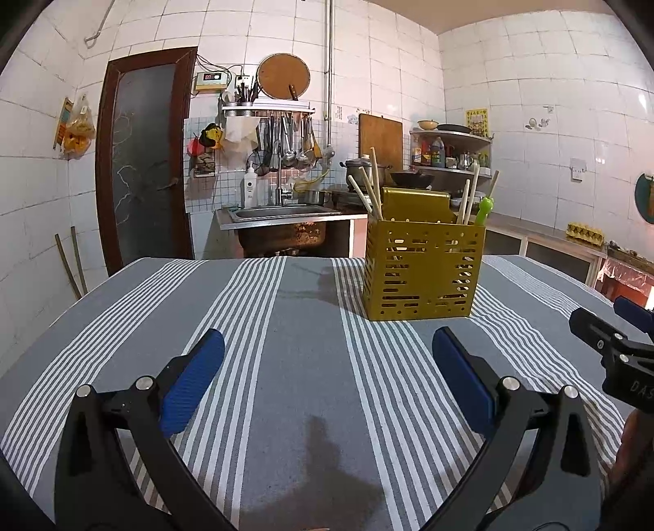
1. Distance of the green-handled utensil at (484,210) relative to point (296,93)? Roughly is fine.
approximately 161 centimeters
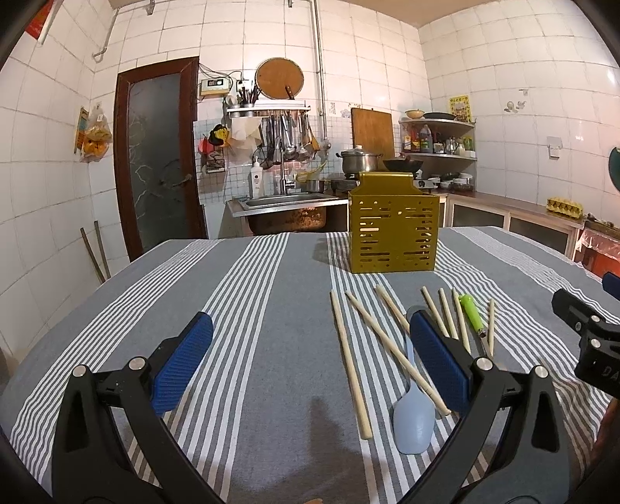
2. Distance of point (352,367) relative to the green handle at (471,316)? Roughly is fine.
approximately 16 centimeters
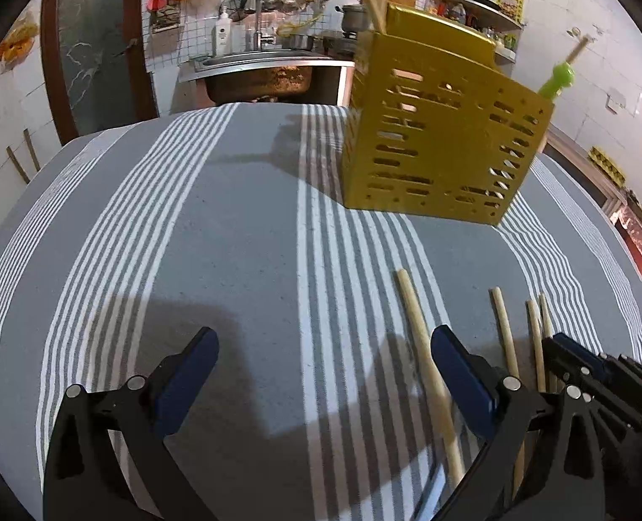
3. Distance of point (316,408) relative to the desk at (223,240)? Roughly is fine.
approximately 12 centimeters
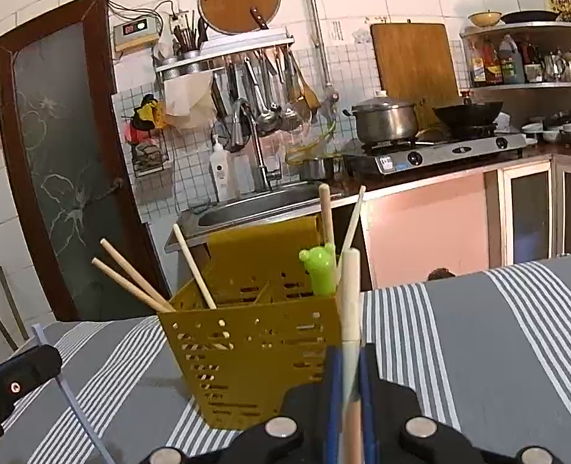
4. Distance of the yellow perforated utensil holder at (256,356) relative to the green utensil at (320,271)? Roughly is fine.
approximately 9 centimeters
